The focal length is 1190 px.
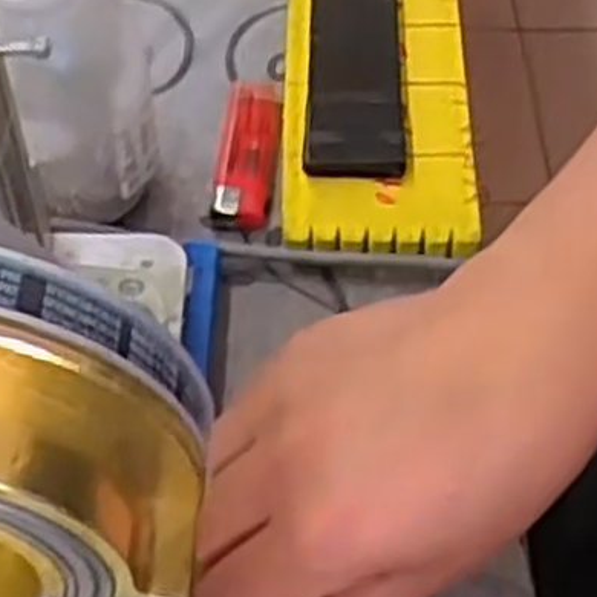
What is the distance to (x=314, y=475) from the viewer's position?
31.6 cm

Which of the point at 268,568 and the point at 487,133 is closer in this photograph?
the point at 268,568

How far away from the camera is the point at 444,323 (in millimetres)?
327

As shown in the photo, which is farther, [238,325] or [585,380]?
[238,325]

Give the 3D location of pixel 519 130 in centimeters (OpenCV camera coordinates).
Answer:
(26.9, -20.3, 141.8)

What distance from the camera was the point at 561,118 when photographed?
4.703ft

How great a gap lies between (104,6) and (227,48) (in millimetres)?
134

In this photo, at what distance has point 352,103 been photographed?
1.620 ft

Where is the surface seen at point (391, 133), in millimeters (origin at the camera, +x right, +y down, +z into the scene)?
(38, -68, 487)

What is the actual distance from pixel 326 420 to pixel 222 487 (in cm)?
4.1

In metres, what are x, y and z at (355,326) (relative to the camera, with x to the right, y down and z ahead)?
(0.017, 0.008, 0.343)

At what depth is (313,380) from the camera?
0.33m

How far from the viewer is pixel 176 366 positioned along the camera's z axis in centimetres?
25.0

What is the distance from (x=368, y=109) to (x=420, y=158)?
31mm

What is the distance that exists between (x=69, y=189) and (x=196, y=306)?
7.2cm

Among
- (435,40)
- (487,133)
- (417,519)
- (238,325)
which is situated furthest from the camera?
(487,133)

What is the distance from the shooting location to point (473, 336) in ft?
1.05

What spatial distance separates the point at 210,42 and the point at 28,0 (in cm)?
15.7

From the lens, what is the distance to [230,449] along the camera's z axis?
13.50 inches

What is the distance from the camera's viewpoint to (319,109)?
486 millimetres

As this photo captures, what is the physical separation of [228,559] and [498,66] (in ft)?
3.80

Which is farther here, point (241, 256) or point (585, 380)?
point (241, 256)

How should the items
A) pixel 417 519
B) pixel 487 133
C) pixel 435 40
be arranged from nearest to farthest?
pixel 417 519, pixel 435 40, pixel 487 133
